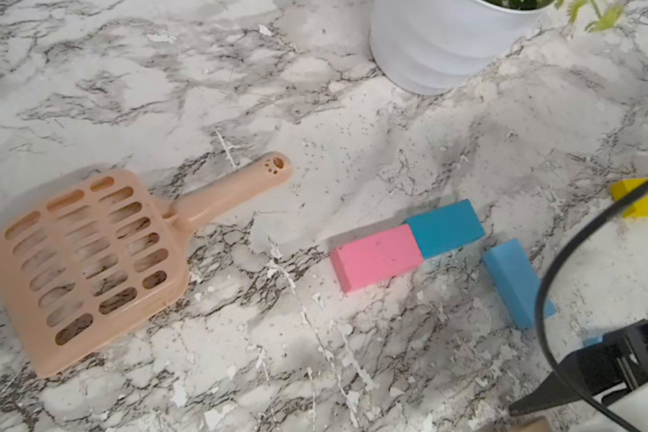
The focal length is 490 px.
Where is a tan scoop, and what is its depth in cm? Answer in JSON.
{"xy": [84, 263], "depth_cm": 27.8}
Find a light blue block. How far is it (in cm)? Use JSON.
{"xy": [442, 229], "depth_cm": 36.5}
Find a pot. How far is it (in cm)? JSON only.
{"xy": [442, 34], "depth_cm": 35.3}
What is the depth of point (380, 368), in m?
0.324
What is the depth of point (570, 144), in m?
0.462
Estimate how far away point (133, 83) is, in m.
0.359
